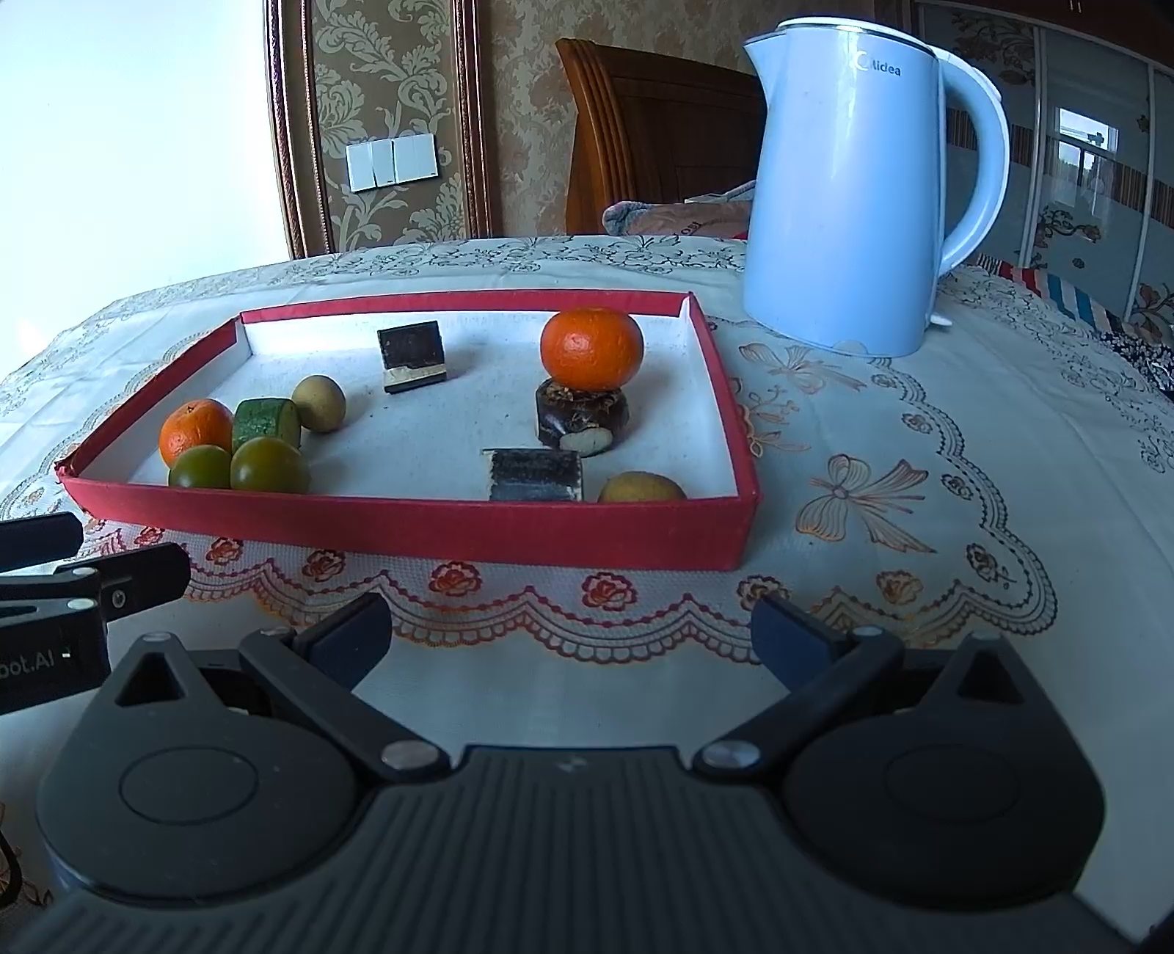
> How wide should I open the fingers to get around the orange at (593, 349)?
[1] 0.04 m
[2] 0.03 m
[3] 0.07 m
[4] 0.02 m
[1] 0.04 m
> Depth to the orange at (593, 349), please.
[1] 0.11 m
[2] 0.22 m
[2] 0.22 m
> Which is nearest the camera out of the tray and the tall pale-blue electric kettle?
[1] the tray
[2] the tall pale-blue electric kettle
[1] the tray
